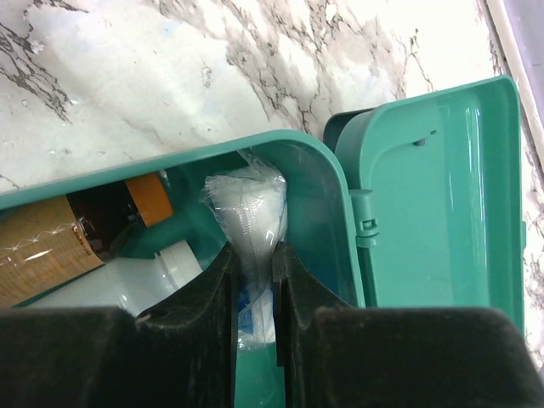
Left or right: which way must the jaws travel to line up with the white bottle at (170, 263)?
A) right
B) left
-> B
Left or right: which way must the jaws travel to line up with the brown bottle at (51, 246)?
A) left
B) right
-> A
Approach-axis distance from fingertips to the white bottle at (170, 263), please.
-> 0.9 centimeters
